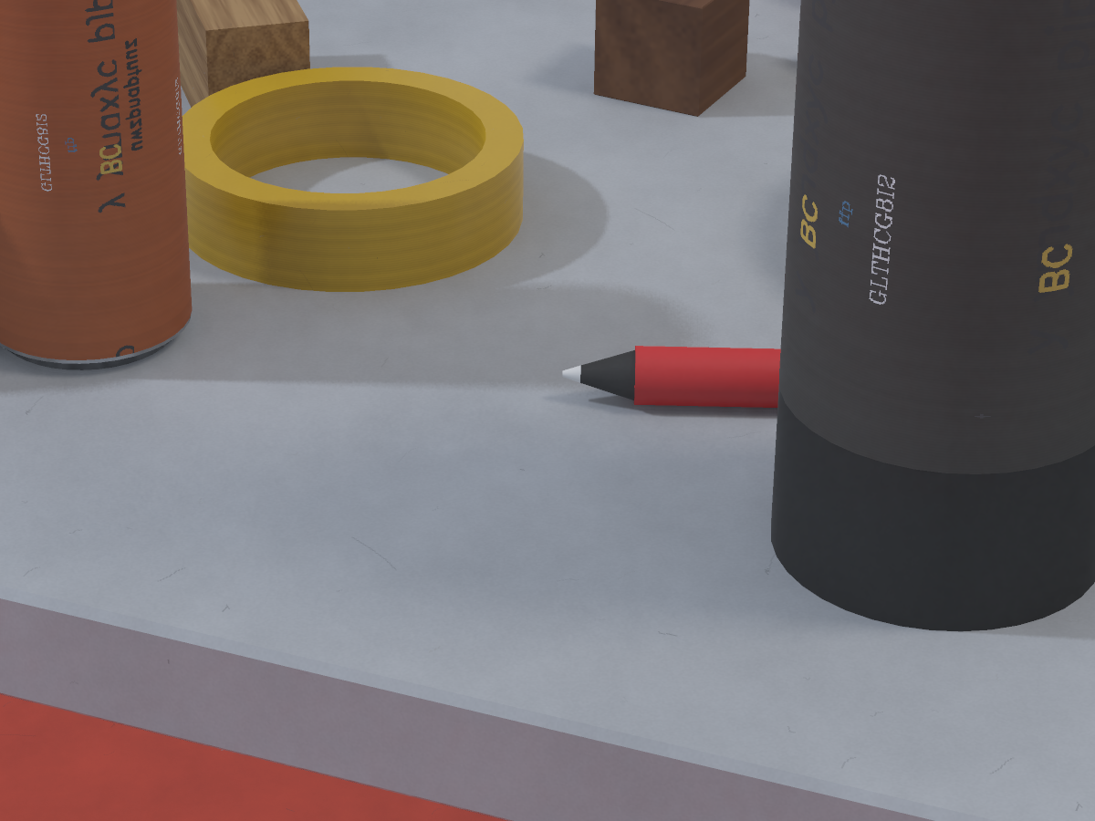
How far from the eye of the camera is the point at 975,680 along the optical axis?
64.0 cm

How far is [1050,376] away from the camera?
2.063 feet

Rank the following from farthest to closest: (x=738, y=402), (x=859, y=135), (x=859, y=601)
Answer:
1. (x=738, y=402)
2. (x=859, y=601)
3. (x=859, y=135)

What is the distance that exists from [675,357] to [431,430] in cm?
6.3

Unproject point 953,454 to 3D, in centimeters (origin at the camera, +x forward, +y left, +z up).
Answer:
(63.4, -8.6, -0.9)

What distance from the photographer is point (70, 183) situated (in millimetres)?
726

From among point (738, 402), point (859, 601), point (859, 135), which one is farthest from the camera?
point (738, 402)

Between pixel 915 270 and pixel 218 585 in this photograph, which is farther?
pixel 218 585

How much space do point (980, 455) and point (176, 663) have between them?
180 millimetres

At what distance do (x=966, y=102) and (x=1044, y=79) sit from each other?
1.6 cm

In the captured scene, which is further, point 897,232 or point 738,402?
point 738,402

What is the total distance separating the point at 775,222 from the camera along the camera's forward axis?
836mm

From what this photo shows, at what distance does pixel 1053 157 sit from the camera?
1.976ft

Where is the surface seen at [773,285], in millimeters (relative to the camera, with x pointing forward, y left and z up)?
(801, -60, 33)

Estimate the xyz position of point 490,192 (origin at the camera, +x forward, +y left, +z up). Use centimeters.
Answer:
(80.3, 1.5, 5.8)

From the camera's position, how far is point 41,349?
2.458 feet

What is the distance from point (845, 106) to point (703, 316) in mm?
179

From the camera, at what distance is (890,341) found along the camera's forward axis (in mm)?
626

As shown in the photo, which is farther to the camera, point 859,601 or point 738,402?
point 738,402

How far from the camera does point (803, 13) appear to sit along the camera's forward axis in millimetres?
622

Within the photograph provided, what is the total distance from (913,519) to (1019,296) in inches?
2.26

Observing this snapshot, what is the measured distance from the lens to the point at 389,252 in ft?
2.595

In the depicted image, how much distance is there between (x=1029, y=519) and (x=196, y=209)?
266 mm
